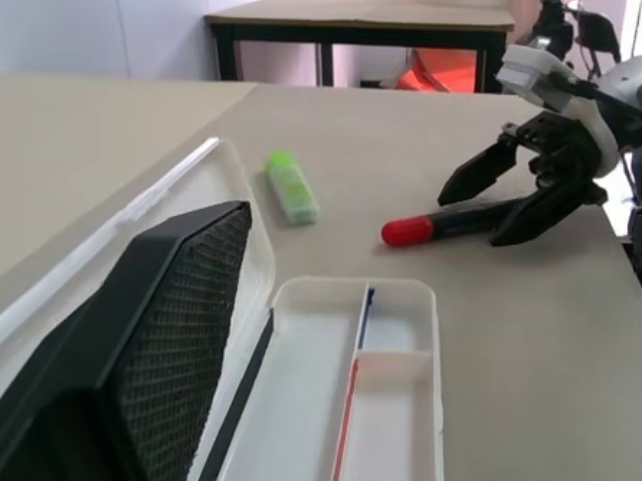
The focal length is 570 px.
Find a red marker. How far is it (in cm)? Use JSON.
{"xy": [465, 222], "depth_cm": 38.5}
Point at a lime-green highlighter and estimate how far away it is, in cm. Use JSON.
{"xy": [282, 172], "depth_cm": 44.4}
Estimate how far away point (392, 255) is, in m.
0.370
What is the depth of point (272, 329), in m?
0.286
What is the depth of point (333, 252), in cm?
37.4
